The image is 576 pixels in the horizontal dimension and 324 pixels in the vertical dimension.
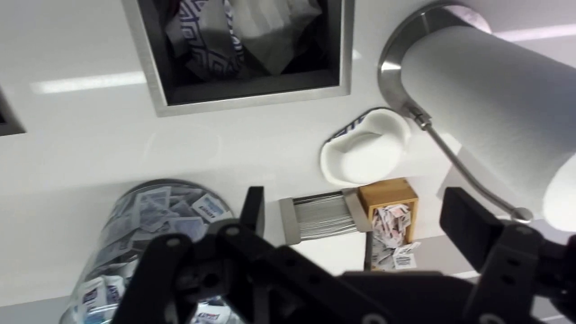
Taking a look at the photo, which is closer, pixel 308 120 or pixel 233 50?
pixel 308 120

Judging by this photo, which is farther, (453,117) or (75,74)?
(75,74)

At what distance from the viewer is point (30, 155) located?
485 millimetres

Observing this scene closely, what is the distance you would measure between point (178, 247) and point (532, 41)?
0.60m

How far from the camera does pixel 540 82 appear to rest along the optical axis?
0.28 meters

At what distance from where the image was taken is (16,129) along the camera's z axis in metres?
0.46

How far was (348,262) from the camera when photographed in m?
0.56

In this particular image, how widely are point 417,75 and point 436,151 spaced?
0.664ft

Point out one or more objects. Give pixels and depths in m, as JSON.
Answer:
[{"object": "napkin holder", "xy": [289, 221], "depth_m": 0.551}]

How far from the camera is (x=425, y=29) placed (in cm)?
45.0

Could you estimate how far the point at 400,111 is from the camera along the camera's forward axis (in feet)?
1.70

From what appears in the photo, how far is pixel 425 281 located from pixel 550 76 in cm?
29.1

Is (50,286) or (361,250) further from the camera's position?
(50,286)

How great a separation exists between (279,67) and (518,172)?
0.47 metres

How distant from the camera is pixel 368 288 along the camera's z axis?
0.09 meters

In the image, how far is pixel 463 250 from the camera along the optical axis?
0.14m

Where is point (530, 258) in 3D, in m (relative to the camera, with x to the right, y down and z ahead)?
(0.068, 0.027, 0.094)

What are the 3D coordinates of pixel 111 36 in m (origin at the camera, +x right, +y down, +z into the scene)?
(-0.224, -0.160, 0.414)
